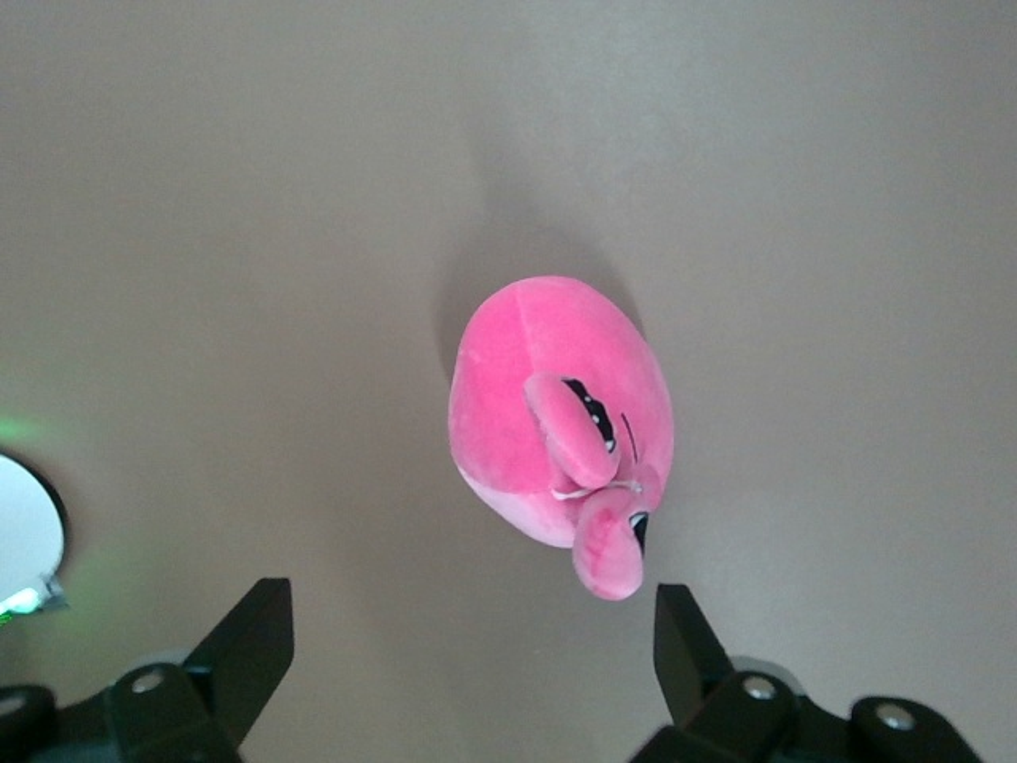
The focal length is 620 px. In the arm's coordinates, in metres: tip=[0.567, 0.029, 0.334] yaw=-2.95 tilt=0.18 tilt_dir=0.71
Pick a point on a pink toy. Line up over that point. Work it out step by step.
Pink toy: pixel (555, 412)
Spot straight below the gripper: (545, 444)
Gap right in the picture: about 0.009 m
Gap up in the picture: about 0.027 m
Picture right, in the arm's axes = (cos(yaw), sin(yaw)) = (cos(-2.95), sin(-2.95)) = (-0.982, -0.190)
Picture up, in the arm's axes = (-sin(yaw), cos(yaw)) = (0.190, -0.982)
Move = gap right * picture right + gap up * picture up = 0.009 * (-0.982, -0.190) + 0.027 * (0.190, -0.982) = (-0.004, -0.028) m
Target = tip + move = (0.567, 0.029) + (-0.004, -0.028) = (0.563, 0.001) m
Length of the move = sqrt((-0.004)^2 + (-0.028)^2) = 0.028 m
Lined up before the move (within 0.02 m)? 0.028 >= 0.02, so no
